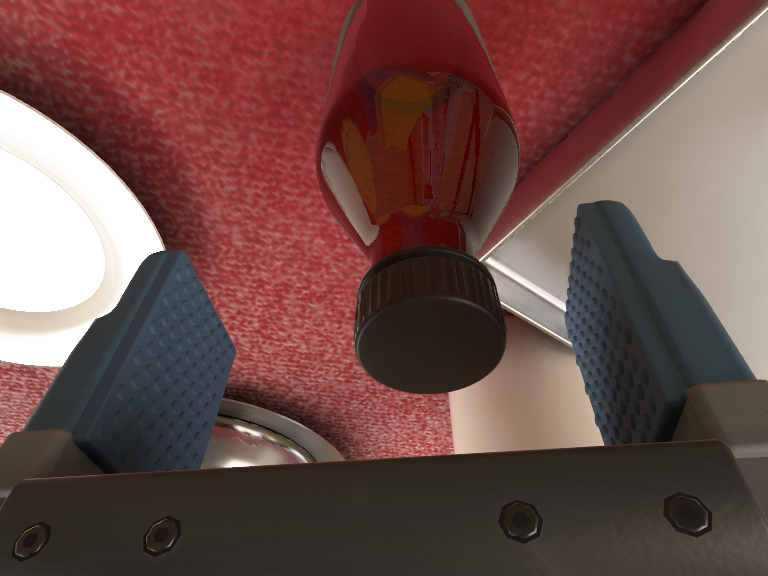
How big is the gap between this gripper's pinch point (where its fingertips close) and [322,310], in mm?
230

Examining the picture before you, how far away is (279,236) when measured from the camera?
0.313 metres

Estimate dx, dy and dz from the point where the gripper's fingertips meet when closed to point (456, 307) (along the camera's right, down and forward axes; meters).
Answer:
(0.014, 0.004, -0.032)

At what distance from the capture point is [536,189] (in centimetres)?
26.4

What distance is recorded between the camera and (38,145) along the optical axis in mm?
256

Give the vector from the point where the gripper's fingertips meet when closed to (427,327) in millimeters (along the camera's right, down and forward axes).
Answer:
(9, 8, -28)

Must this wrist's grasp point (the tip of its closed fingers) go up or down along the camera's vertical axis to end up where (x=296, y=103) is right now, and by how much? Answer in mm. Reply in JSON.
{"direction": "up", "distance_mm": 91}

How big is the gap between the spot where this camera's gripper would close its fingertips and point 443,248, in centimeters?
2.8

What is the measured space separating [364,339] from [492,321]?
0.026 m

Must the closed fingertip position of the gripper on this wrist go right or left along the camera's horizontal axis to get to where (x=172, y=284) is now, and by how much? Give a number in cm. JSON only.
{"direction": "left", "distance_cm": 4.8}

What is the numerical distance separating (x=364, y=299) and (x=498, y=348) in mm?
29

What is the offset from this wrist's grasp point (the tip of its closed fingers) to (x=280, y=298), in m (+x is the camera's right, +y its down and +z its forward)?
(-0.070, 0.007, 0.218)

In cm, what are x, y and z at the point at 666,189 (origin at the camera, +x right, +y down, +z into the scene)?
(15.4, -5.4, 28.3)

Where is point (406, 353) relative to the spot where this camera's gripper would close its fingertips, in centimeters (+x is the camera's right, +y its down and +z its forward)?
(0.5, 1.4, -2.3)

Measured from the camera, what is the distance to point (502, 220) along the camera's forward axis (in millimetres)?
277

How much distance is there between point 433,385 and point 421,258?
30 millimetres

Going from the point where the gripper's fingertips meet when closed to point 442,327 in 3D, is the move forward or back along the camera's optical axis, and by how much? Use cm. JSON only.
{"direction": "back", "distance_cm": 2.8}

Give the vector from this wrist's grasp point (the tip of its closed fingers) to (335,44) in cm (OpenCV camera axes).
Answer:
(-2.2, -11.1, 10.7)

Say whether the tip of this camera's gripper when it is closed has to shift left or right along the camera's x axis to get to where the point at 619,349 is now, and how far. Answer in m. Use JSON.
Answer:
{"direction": "right", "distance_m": 0.042}

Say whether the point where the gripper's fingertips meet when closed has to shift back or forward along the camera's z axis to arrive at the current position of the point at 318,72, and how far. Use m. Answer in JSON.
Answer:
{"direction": "forward", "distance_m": 0.115}
